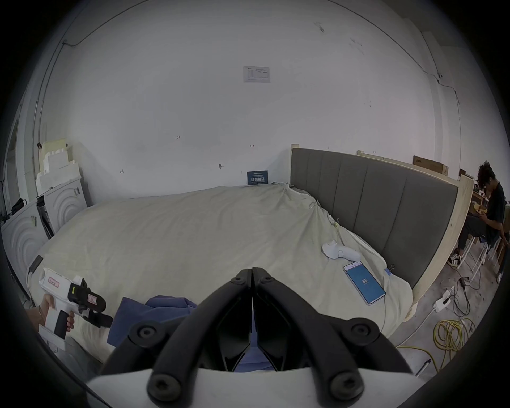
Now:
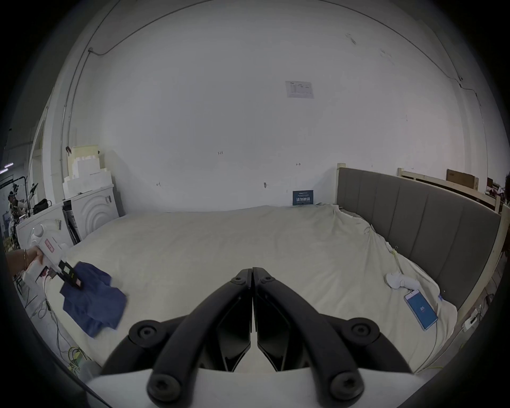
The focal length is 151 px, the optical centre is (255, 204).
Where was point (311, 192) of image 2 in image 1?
[265, 172]
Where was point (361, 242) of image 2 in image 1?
[304, 215]
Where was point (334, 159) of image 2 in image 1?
[288, 141]
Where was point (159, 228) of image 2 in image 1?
[122, 213]
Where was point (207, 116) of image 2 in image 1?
[166, 102]
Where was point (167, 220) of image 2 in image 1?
[129, 204]
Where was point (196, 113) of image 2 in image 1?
[157, 100]
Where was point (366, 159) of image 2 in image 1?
[322, 141]
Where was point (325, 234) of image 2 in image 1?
[269, 208]
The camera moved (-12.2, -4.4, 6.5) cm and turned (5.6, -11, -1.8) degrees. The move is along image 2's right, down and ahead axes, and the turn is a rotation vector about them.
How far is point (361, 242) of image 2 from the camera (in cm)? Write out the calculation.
In image 1: (304, 215)
Lens distortion: too large to triangulate
Estimated depth ≈ 54.6 cm
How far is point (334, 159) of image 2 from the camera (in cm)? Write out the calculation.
In image 1: (288, 141)
Lens distortion: too large to triangulate
Estimated depth ≈ 110.5 cm
